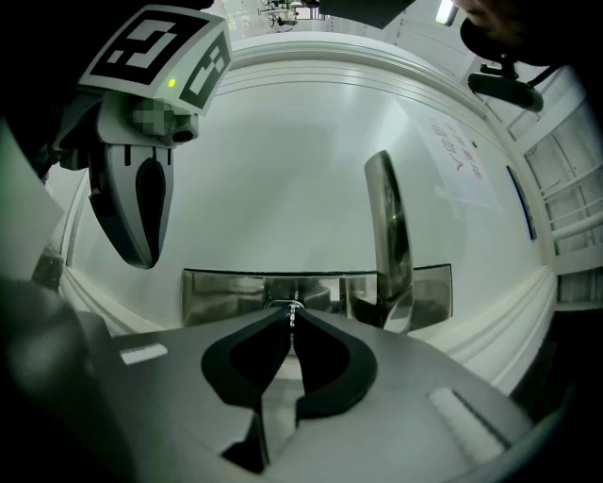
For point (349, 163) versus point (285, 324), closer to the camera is point (285, 324).
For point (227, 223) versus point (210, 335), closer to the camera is point (210, 335).
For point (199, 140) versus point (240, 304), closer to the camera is point (240, 304).
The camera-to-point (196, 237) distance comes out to 15.8 cm.
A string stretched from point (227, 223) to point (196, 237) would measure 4.7 cm.
